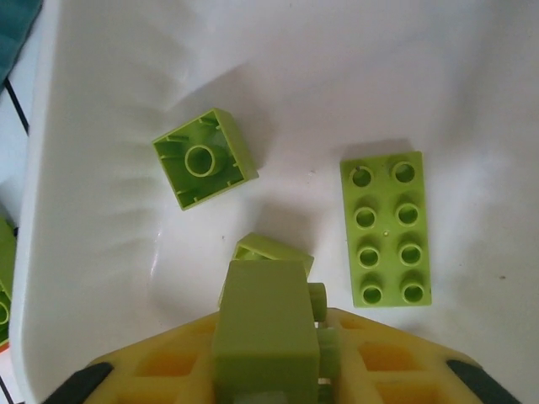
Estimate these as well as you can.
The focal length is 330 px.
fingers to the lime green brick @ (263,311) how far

28 mm.

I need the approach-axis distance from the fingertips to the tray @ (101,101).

50 mm.

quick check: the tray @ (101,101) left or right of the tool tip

Left.

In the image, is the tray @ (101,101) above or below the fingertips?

Above.

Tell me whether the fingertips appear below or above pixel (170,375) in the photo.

Above.

